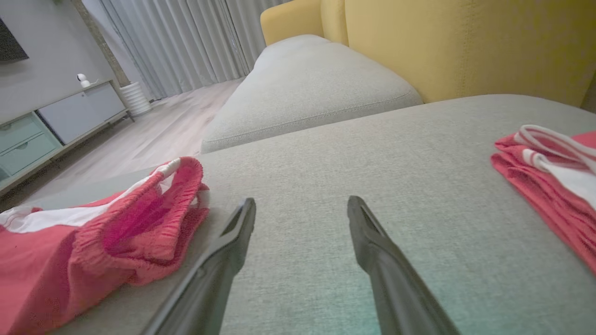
Operator: The garment at 92,232 is how far from the camera?
Robot: 5.4 inches
Operator: Does the spot at pixel 147,129 appear closer to the camera than the spot at pixel 516,225 in this picture?
Robot: No
Operator: How far back from the lens is the spot at pixel 301,298?
Robot: 5.5 inches
Operator: Now determine: the spot at pixel 384,90 or the spot at pixel 533,257, which is farther from the camera?
Robot: The spot at pixel 384,90
Operator: Straight-line distance, the garment at 92,232 to the spot at pixel 384,90?
Robot: 21.6 inches
Operator: From where the camera stands, is the spot at pixel 138,94 or the spot at pixel 474,222 closer?
Robot: The spot at pixel 474,222
Operator: Give the 3D distance separating the spot at pixel 533,257 and the spot at pixel 147,129.
Robot: 104.1 inches
Operator: Estimate how far the spot at pixel 474,222 lies from the spot at pixel 516,225 in the physical scene.
Robot: 1.0 inches
